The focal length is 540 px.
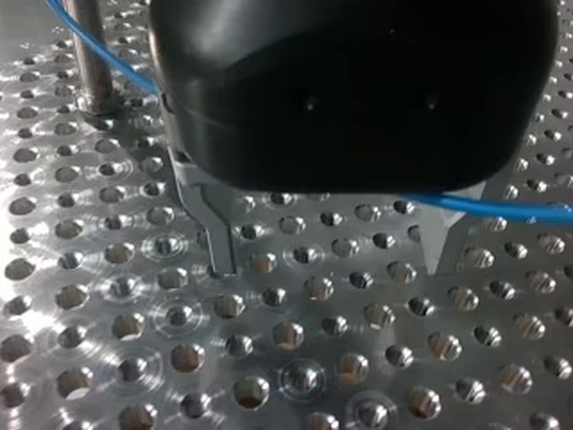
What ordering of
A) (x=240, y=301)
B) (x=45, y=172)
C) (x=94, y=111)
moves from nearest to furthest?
(x=240, y=301)
(x=45, y=172)
(x=94, y=111)

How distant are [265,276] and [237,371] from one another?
0.034 metres

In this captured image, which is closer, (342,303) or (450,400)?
(450,400)

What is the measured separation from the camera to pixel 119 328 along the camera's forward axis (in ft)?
0.503

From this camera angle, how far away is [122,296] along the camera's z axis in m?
0.161

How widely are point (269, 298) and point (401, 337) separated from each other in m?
0.041

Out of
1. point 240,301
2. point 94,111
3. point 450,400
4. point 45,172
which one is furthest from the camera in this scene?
point 94,111

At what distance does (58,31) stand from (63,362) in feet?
0.630

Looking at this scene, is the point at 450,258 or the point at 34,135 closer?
the point at 450,258

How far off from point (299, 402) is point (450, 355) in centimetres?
4.6

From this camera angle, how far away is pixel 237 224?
7.30 inches

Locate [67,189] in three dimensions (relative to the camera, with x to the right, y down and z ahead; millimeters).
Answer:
(-77, -9, 193)

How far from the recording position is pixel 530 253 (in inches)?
7.24

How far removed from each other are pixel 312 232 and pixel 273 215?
1.5 cm

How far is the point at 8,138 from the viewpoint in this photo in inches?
8.31

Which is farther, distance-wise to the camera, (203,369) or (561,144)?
(561,144)

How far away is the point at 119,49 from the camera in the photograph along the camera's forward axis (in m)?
0.267

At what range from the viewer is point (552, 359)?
0.507 ft

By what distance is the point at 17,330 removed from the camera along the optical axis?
15.0cm

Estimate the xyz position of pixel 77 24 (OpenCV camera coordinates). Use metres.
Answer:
(-0.074, -0.068, 0.198)

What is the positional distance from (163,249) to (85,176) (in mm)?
48

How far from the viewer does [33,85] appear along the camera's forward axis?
23.9 centimetres

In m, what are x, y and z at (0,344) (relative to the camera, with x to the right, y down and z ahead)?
(-0.077, 0.035, 0.147)
